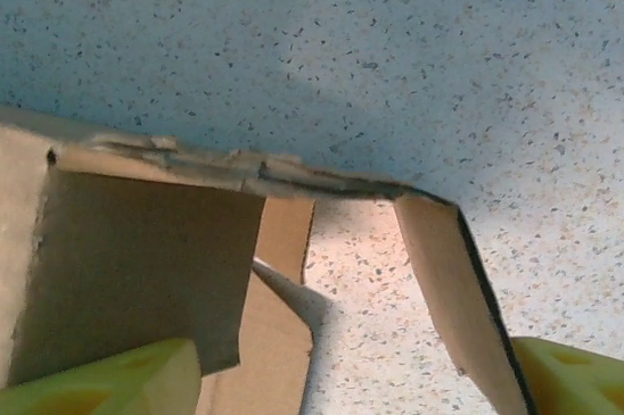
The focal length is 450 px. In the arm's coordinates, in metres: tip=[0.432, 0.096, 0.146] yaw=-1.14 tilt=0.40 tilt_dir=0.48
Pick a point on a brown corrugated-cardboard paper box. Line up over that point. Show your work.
Brown corrugated-cardboard paper box: at (120, 240)
Where the gripper would land: (353, 246)
Offset right in the image ≈ -0.042 m
Offset up in the image ≈ 0.027 m
Image right, in the arm's axes = (cos(yaw), sin(yaw)) = (cos(-1.14), sin(-1.14)) = (0.418, -0.909)
Image up, in the arm's axes = (-sin(yaw), cos(yaw)) = (0.909, 0.418)
Move = offset right × image right + offset up × image up = -0.042 × (0.418, -0.909) + 0.027 × (0.909, 0.418) = (0.007, 0.049) m
New position = tip + move = (0.432, 0.096) + (0.007, 0.049) = (0.439, 0.145) m
Distance to move = √(0.007² + 0.049²) = 0.049 m
Lined up to begin with (within 0.02 m)? 0.049 ≥ 0.02, so no
